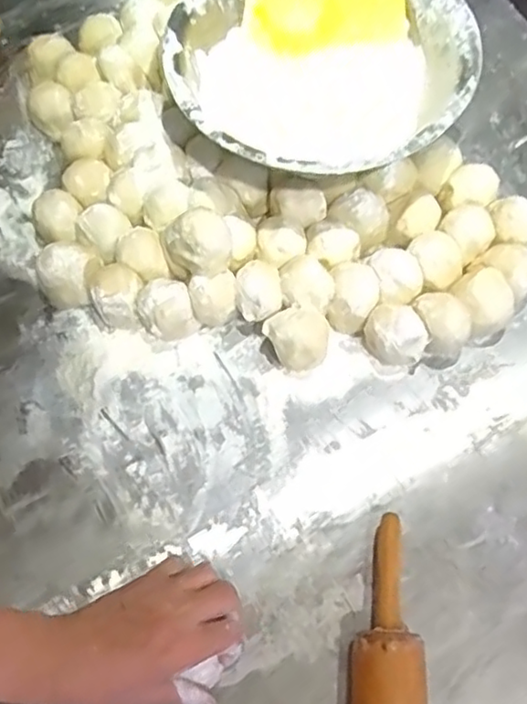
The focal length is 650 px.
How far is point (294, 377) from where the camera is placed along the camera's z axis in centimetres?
60.8

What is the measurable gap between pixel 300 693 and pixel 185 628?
122 mm

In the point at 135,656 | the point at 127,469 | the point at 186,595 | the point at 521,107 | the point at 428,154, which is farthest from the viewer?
the point at 521,107

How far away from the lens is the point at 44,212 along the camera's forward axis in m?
0.639

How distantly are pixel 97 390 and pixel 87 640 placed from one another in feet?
0.784

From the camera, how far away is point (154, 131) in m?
0.664

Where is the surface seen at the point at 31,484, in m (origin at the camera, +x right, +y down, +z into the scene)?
(-0.204, 0.116, 0.567)

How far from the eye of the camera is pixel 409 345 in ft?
1.869

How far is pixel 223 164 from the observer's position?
660mm

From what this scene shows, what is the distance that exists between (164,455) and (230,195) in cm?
26.1

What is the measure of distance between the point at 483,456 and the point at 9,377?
44.1 centimetres

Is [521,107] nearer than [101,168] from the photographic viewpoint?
No

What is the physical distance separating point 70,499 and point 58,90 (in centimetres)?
43.5

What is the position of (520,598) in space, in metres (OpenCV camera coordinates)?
(0.211, 0.203, 0.528)

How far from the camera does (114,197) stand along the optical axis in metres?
0.638

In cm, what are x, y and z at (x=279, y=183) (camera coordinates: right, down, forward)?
(1.6, -16.6, 64.0)

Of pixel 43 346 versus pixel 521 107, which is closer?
pixel 43 346

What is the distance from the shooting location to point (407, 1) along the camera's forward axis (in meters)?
0.648

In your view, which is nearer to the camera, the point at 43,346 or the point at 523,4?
the point at 43,346

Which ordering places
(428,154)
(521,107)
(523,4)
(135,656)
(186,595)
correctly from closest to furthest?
(135,656) → (186,595) → (428,154) → (521,107) → (523,4)

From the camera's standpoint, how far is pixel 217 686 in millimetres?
499

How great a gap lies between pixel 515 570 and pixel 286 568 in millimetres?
192

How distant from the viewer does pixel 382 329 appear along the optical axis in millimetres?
570
